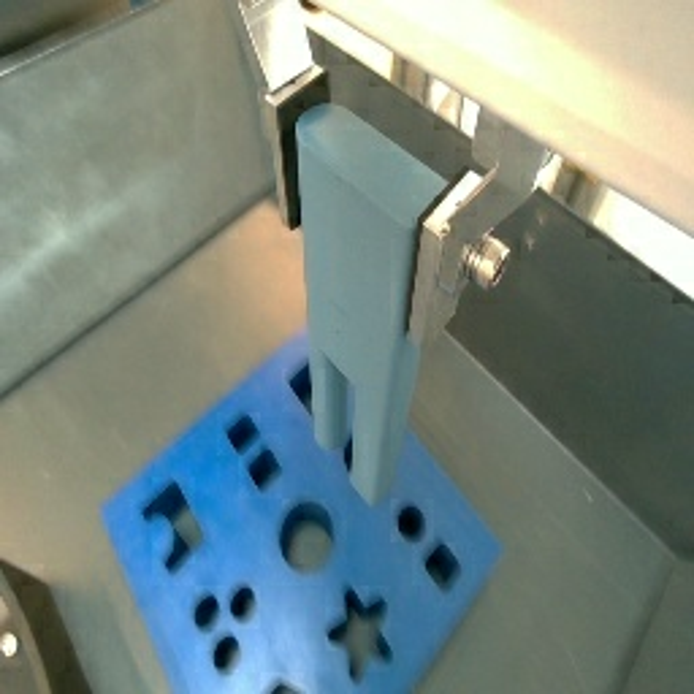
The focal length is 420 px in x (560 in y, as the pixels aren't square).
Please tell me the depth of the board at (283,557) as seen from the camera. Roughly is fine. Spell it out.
thirty-five centimetres
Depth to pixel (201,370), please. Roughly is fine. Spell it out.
forty-six centimetres
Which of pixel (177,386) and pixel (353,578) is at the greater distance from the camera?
pixel (177,386)
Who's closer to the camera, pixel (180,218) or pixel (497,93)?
pixel (497,93)
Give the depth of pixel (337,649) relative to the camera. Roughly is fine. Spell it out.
thirty centimetres
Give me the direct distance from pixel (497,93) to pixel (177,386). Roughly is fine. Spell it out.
forty-three centimetres
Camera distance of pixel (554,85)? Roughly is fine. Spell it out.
seven centimetres
